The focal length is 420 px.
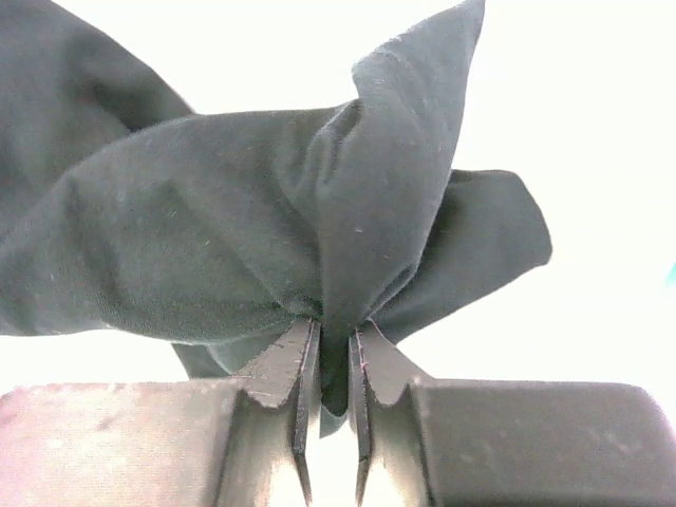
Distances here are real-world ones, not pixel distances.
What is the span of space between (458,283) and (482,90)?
14.2 centimetres

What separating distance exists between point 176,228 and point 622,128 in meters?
0.288

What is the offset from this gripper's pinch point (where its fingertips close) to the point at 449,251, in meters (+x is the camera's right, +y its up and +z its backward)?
(0.050, 0.021, -0.033)

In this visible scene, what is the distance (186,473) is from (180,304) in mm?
127

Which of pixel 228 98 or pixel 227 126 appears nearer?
pixel 227 126

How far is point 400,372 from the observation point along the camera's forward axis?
0.273 ft

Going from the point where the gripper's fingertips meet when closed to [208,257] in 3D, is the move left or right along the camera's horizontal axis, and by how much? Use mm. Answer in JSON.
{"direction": "left", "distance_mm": 44}

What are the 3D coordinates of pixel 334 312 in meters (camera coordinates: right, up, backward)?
(0.000, -0.017, -0.116)

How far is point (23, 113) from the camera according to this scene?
177 mm

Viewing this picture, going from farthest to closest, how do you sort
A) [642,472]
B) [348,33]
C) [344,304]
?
[348,33], [344,304], [642,472]

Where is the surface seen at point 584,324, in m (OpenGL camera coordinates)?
(0.189, -0.055, -0.311)

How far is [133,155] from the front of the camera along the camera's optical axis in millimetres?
154

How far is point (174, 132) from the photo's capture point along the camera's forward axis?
151mm

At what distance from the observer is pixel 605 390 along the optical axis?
33 mm

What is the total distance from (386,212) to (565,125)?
0.696 ft

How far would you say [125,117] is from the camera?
0.188 metres

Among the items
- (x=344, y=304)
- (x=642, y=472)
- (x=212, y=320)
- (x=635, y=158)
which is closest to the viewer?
(x=642, y=472)

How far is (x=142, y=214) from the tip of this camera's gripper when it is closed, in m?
0.078

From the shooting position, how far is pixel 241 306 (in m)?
0.145

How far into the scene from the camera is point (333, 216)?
4.70 inches

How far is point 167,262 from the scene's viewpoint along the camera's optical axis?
15.1cm

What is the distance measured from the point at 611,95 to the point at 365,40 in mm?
165

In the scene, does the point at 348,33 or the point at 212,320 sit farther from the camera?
the point at 348,33

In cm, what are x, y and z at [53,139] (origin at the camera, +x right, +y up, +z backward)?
(-12.2, 4.9, -17.9)

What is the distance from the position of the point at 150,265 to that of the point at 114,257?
1.8cm

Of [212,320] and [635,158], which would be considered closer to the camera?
[212,320]

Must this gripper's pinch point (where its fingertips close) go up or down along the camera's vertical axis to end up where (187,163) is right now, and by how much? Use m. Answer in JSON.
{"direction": "up", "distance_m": 0.052}
